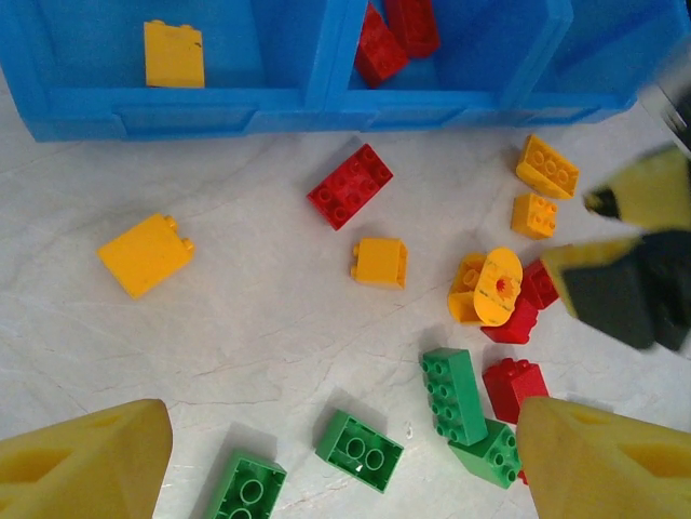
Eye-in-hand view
The nearer to the camera, of point (457, 103) and the yellow brick at pixel (146, 254), is the yellow brick at pixel (146, 254).
Between the yellow brick at pixel (146, 254) and point (479, 42), the distance is 0.272m.
Along the camera's viewing axis, point (680, 175) is 0.216m out.
Looking through the camera, point (134, 38) is about 0.267m away.
Ranking point (479, 42) and point (171, 368) by depth, the farther comes out as point (479, 42).
The image puts point (209, 133) at a depth of 0.254m.
The distance of point (134, 38) from point (212, 68) is about 0.049m.
Point (212, 68) lies at roughly 0.284m from the camera.
